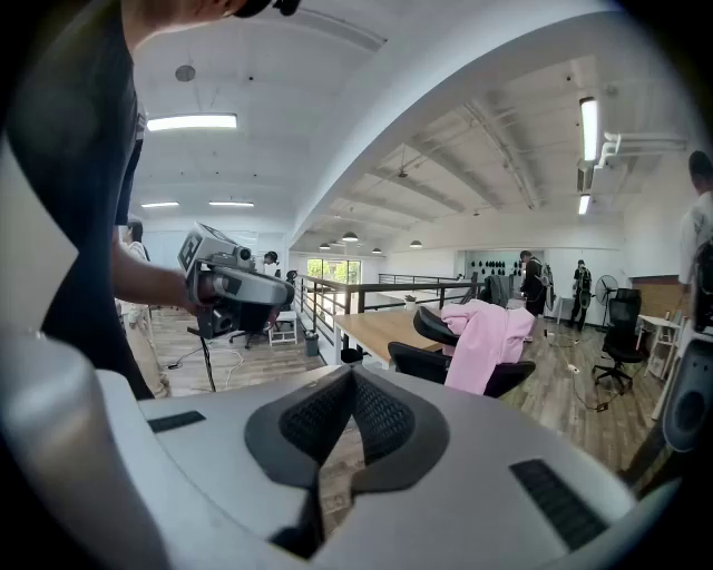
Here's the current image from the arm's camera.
Q: ok so the surface at 368,343 and the surface at 487,165, which one is further away from the camera in this shot
Reply in plain English.
A: Probably the surface at 487,165.
Q: Depth of the surface at 217,180 from the viewer? Reply in plain English.
A: About 11.6 feet.
Q: Does the surface at 242,222 fall at a range of less than 6 feet from the camera?
A: no
